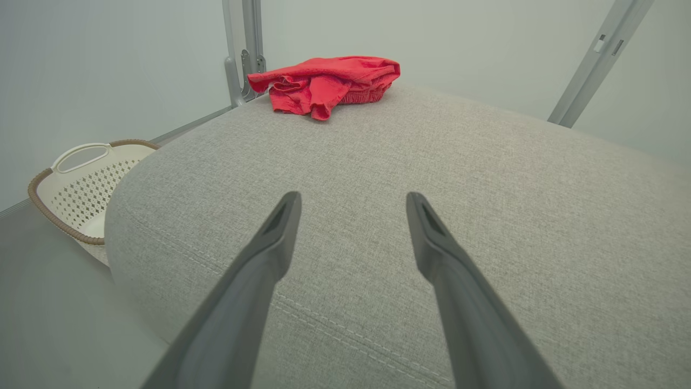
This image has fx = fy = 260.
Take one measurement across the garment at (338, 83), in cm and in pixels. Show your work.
Physical size ~ 20.1 cm
Edge pixels: (271, 101), (399, 68)
Apparent size = sqrt((399 - 271)**2 + (101 - 68)**2) = 132 px
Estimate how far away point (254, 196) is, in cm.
23.9
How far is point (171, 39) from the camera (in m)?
0.689
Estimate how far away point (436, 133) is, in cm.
34.0
